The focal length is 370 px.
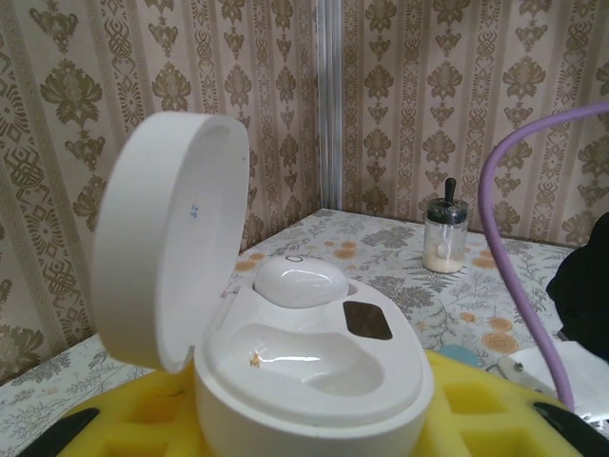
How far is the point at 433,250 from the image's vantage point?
0.599 meters

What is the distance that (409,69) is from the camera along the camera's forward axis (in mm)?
771

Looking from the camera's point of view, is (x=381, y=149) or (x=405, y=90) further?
(x=381, y=149)

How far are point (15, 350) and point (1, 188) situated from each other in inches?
7.29

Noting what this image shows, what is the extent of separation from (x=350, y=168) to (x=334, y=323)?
0.876 m

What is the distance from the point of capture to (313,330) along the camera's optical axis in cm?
6.6

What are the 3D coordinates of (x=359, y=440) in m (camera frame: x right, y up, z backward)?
(0.006, -0.026, -0.046)

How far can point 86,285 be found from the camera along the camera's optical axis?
47.6 centimetres

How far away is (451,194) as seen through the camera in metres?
0.575

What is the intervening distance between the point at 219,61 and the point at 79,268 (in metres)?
0.381

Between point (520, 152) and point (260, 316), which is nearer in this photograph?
point (260, 316)

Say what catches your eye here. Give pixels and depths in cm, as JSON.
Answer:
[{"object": "seated earbud", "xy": [301, 281], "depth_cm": 7.9}]

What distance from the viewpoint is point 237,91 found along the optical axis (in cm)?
64.9

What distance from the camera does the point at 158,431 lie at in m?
0.055

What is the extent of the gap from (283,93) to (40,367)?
0.605 m

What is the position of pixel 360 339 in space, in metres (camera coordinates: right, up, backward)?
(0.009, -0.019, -0.064)

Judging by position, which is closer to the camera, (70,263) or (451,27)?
(70,263)

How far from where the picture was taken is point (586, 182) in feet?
2.190
